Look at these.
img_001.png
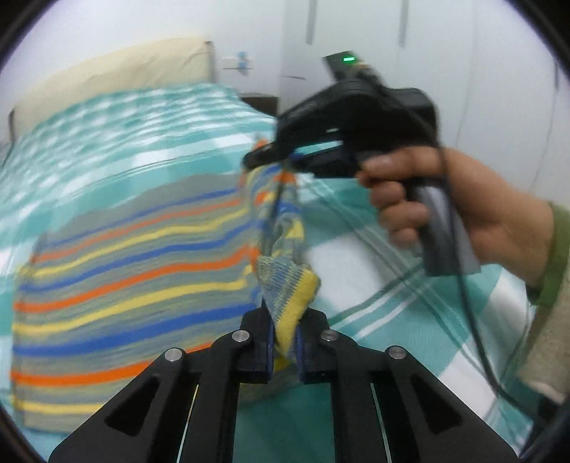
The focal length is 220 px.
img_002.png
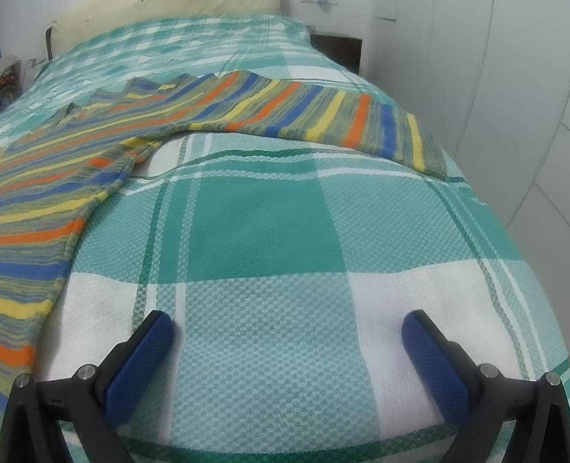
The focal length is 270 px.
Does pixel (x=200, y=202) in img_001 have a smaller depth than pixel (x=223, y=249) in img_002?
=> no
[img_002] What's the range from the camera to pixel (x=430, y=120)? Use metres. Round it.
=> approximately 1.06 m
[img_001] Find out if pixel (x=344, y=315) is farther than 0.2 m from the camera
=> no
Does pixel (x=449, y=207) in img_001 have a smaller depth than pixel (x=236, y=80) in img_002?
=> yes
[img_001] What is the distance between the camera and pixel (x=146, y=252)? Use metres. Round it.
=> approximately 0.18 m
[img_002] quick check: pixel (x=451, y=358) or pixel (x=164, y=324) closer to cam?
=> pixel (x=451, y=358)
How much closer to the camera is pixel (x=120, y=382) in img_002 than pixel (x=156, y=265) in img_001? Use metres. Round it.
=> 0.11 m
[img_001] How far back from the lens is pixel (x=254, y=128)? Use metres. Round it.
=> approximately 0.50 m
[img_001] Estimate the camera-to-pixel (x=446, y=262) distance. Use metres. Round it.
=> approximately 0.12 m
